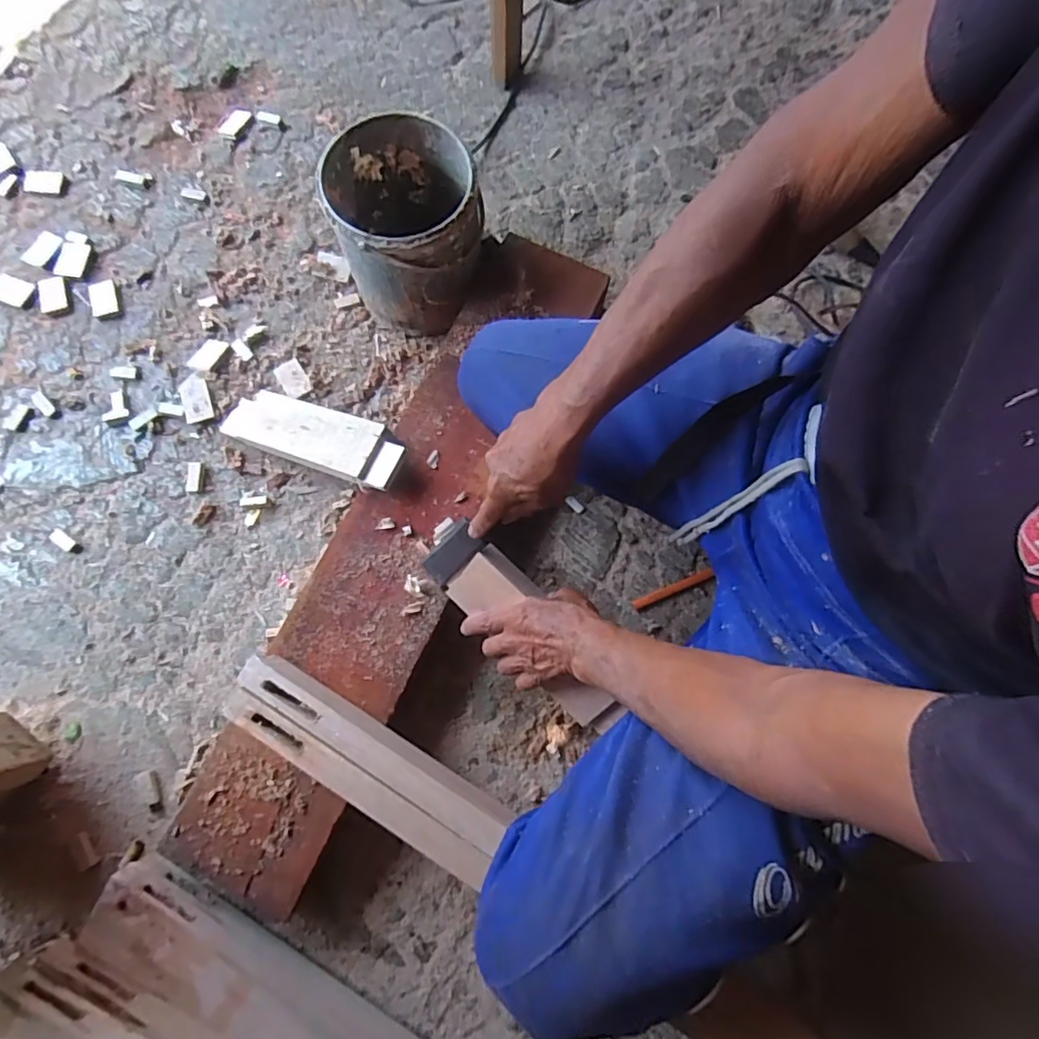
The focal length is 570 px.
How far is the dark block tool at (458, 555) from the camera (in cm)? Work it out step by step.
Edge pixels: (469, 524), (425, 571)
Actual size parallel to the image plane ≈ 6.9 cm
Apparent size = √((469 − 425)² + (571 − 524)²) = 64 px
Depth = focal length × actual size / apparent size = 570 × 6.9 / 64 = 61.5 cm
